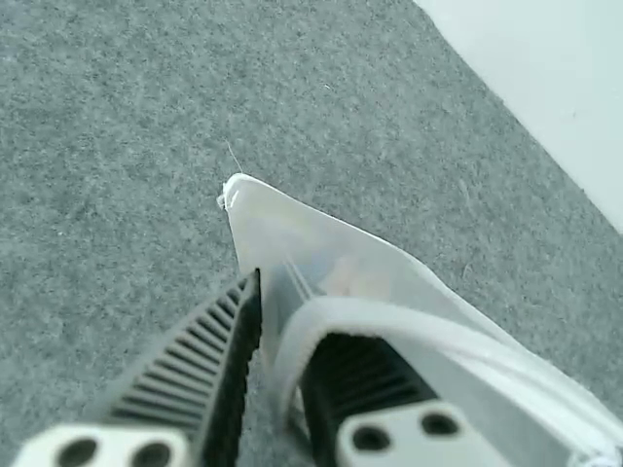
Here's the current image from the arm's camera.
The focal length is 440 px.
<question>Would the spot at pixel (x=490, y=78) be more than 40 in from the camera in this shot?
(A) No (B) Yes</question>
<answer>(A)</answer>
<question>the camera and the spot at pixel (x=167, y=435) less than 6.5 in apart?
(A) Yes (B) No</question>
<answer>(A)</answer>
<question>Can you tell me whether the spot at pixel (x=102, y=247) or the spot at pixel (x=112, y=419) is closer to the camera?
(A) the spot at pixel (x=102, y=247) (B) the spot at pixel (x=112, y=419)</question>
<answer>(B)</answer>
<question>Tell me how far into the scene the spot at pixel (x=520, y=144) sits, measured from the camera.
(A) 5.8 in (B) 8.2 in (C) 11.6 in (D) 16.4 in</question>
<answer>(D)</answer>
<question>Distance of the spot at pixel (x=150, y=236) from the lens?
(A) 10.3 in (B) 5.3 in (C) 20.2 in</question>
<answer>(A)</answer>
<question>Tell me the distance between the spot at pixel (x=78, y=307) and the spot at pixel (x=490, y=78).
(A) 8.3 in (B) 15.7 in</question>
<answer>(B)</answer>
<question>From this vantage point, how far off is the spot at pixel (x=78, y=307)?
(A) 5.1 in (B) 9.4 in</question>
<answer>(B)</answer>
